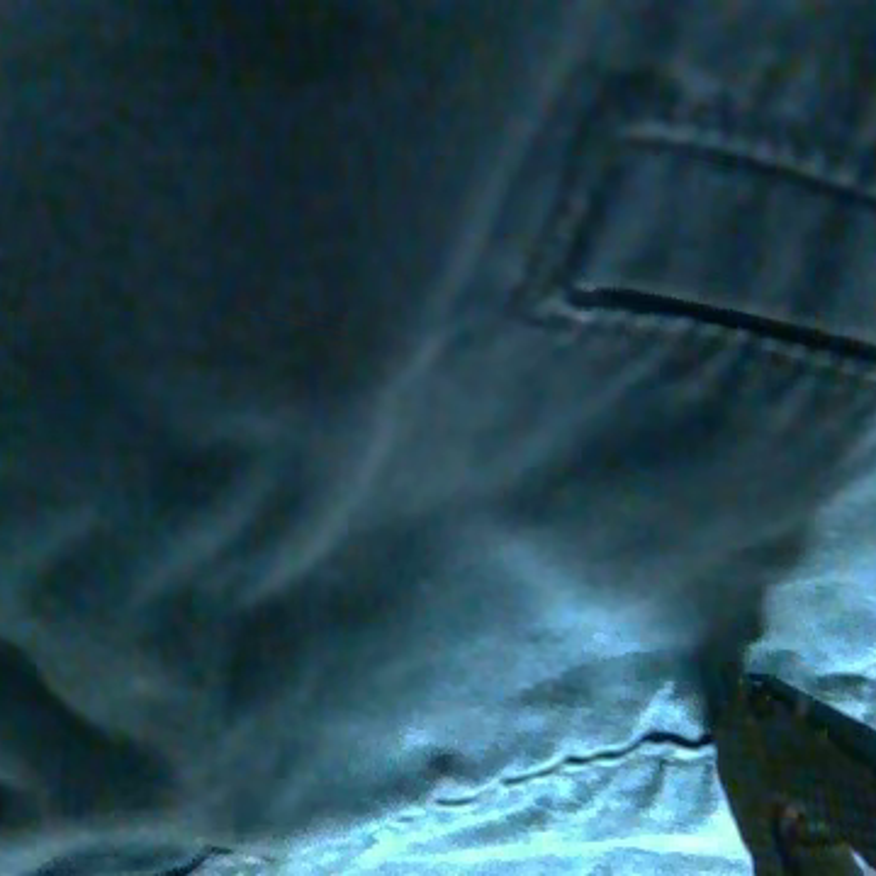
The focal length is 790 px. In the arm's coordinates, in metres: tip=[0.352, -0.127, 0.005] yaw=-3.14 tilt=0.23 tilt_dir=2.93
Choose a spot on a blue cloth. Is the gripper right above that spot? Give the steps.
Blue cloth: pixel (373, 439)
Spot straight below the gripper: (341, 700)
Offset right in the image ≈ 0.003 m
Offset up in the image ≈ 0.036 m
Image right, in the arm's axes = (cos(yaw), sin(yaw)) = (cos(-3.14), sin(-3.14)) = (-1.000, -0.002)
Image up, in the arm's axes = (-sin(yaw), cos(yaw)) = (0.002, -1.000)
Move = offset right × image right + offset up × image up = 0.003 × (-1.000, -0.002) + 0.036 × (0.002, -1.000) = (-0.003, -0.036) m
New position = tip + move = (0.352, -0.127) + (-0.003, -0.036) = (0.349, -0.163) m
Distance to move = √((-0.003)² + (-0.036)²) = 0.036 m
Lined up (within 0.02 m)? 0.036 ≥ 0.02, so no
